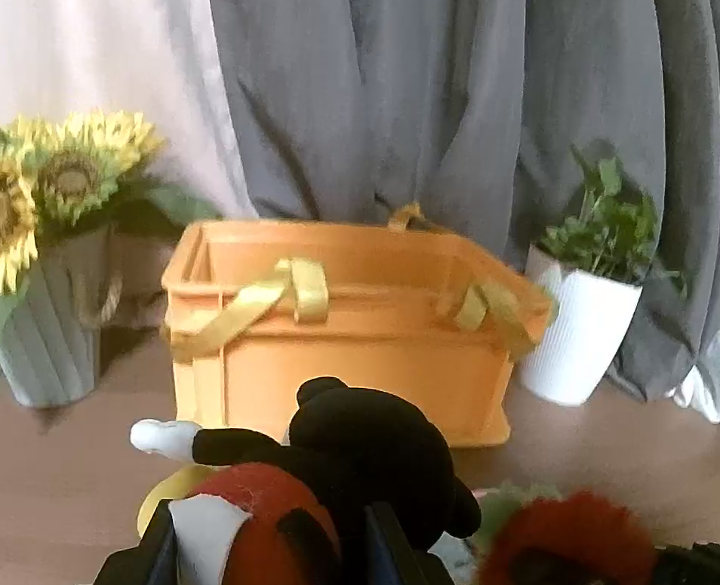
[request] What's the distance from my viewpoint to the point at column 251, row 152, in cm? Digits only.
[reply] 53.5
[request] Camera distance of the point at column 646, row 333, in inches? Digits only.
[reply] 21.4
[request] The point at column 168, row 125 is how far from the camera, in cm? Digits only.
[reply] 42.6
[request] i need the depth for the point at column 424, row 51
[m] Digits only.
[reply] 0.480
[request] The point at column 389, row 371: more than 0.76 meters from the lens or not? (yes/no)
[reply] No.
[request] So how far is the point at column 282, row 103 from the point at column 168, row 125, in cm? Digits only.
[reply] 12.0
